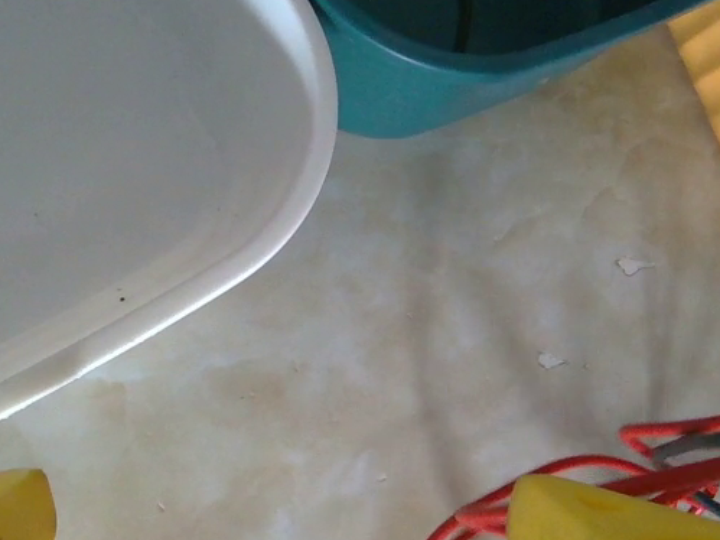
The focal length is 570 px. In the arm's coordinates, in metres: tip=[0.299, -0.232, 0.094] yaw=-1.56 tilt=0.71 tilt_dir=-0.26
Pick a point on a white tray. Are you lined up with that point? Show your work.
White tray: pixel (78, 137)
Going straight down, the gripper lands at: (219, 466)
Error right in the picture ≈ -0.048 m
Error up in the picture ≈ 0.100 m
Picture right, in the arm's axes = (cos(yaw), sin(yaw)) = (cos(-1.56), sin(-1.56)) = (0.011, -1.000)
Picture up, in the arm's axes = (-sin(yaw), cos(yaw)) = (1.000, 0.011)
Move = error right * picture right + error up * picture up = -0.048 * (0.011, -1.000) + 0.100 * (1.000, 0.011) = (0.099, 0.049) m
New position = tip + move = (0.299, -0.232) + (0.099, 0.049) = (0.398, -0.183) m
Distance to move = sqrt(0.099^2 + 0.049^2) = 0.110 m
Lined up (within 0.02 m)? 0.110 >= 0.02, so no
